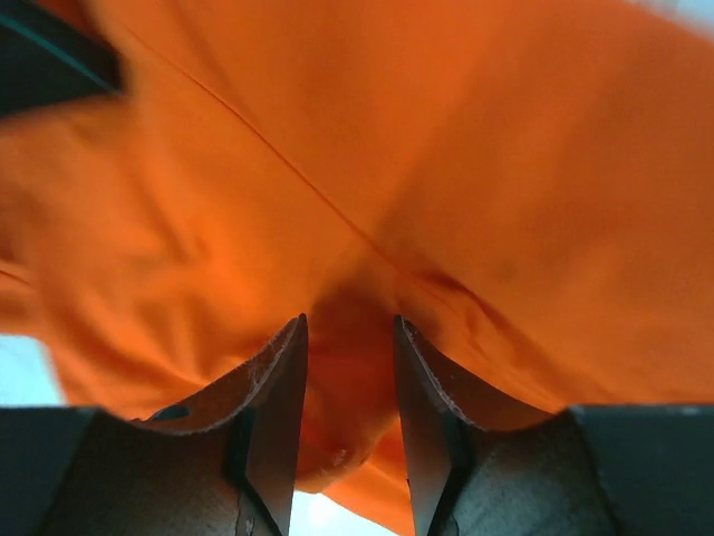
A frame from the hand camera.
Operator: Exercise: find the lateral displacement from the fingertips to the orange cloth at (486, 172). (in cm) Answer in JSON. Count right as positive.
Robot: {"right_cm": 4.3}
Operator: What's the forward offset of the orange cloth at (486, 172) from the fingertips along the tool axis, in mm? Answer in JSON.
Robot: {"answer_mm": 29}
